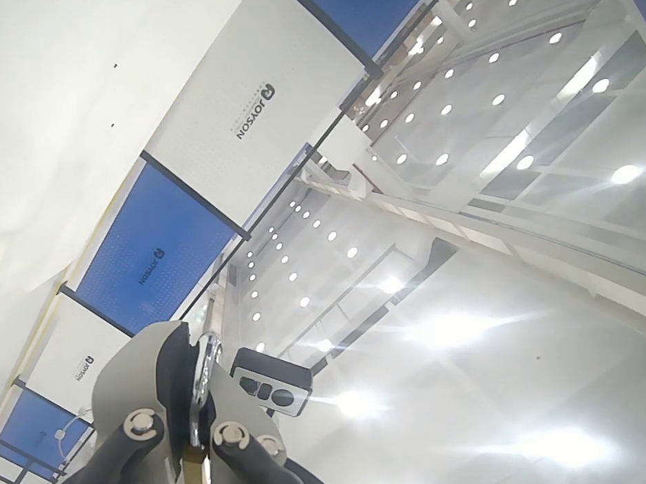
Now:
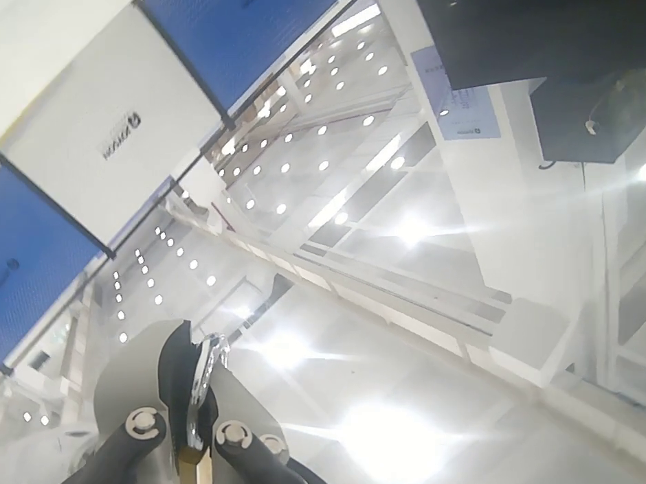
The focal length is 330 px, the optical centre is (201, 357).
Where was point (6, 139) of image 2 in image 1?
[153, 140]
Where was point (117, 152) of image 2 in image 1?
[250, 128]
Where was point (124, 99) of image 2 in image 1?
[258, 73]
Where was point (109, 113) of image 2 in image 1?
[243, 91]
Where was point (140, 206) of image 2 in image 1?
[275, 181]
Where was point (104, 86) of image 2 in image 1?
[235, 64]
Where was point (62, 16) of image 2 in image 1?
[196, 9]
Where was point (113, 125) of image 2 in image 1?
[247, 102]
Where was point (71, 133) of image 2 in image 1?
[206, 119]
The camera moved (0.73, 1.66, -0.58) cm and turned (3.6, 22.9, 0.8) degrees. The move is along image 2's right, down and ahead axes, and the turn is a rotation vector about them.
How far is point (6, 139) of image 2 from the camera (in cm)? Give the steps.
In image 1: (153, 140)
Lens distortion: too large to triangulate
Depth by eye ~ 232.3 cm
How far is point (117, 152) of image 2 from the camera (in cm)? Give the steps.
In image 1: (250, 128)
Lens distortion: small
Without the rotation = (250, 128) rotated by (-3.6, -22.9, -0.8) degrees = (114, 153)
Disparity in x = 114 - 117 = -3 px, too small to triangulate
Depth by eye ~ 248.4 cm
